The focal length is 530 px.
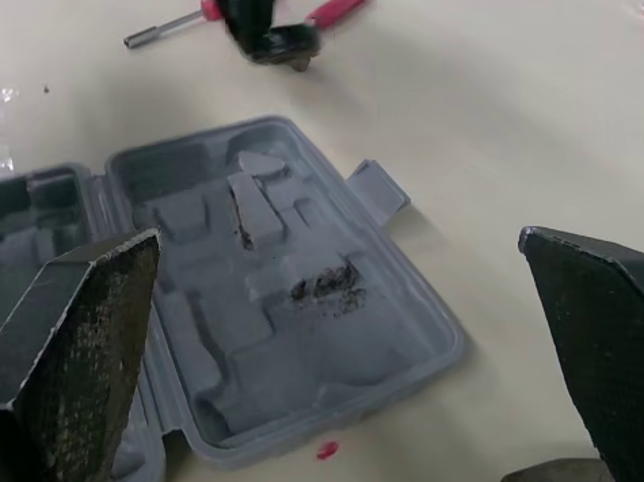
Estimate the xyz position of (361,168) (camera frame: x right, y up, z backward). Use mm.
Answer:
(21, 40, -291)

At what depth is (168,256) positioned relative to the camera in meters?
0.269

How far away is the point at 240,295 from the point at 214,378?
47 millimetres

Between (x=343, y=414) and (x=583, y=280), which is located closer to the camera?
(x=583, y=280)

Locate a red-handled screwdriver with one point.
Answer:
[212, 10]

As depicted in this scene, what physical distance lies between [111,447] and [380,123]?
0.326m

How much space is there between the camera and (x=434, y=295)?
0.251m

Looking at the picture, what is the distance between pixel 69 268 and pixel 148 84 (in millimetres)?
372

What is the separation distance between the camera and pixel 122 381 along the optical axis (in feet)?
0.264

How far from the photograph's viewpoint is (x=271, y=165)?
1.048 ft

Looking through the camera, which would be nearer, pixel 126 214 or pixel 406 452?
pixel 406 452

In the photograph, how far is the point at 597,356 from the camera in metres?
0.081

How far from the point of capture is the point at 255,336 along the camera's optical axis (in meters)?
0.239

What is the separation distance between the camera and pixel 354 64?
43.5cm

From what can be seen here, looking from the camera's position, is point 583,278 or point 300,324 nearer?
point 583,278

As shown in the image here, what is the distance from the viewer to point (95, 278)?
7.1 cm

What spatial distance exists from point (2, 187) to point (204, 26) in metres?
0.267

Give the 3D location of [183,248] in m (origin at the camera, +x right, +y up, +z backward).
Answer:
(-0.071, -0.003, -0.273)
